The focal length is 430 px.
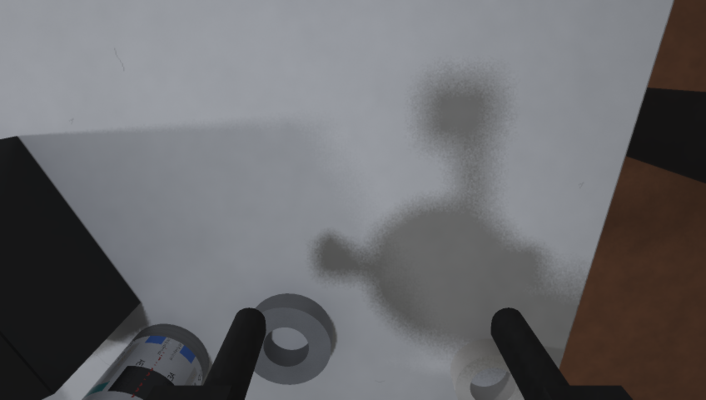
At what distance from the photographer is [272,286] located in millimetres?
311

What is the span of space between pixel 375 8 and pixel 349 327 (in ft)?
0.711

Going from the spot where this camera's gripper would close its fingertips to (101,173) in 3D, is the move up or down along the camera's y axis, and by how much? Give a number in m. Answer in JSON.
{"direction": "up", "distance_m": 0.064}

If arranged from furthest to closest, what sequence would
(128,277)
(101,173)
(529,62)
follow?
(128,277) > (101,173) > (529,62)

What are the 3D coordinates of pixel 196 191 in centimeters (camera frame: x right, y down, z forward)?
(-10.5, -0.6, 29.1)

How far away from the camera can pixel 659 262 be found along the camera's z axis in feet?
4.314

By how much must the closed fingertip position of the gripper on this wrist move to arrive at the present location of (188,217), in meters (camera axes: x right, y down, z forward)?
(-0.122, -0.035, 0.131)

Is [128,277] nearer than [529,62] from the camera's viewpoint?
No

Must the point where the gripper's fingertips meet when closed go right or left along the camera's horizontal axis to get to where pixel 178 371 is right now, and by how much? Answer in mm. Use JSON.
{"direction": "left", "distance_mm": 126}

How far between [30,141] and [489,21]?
301mm

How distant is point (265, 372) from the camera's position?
0.310 meters

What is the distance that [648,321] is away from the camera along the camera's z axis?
1.375 m

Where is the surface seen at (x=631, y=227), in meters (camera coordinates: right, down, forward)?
(0.825, 0.083, 1.285)

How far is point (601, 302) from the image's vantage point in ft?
4.463

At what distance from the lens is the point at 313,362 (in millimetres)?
306

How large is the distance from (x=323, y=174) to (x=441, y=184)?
0.078 metres

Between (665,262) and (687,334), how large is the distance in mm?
276

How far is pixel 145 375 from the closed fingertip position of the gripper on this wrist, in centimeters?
18.6

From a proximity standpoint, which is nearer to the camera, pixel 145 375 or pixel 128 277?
pixel 145 375

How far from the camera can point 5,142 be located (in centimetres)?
27.2

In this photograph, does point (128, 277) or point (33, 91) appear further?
point (128, 277)

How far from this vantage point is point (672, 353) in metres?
1.408

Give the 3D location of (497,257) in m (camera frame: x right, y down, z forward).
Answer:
(0.100, 0.040, 0.300)

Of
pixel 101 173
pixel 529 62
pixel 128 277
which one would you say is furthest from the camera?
pixel 128 277

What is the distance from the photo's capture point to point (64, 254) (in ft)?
0.899

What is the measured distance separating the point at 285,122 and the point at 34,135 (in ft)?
0.542

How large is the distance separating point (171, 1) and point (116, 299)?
0.197 m
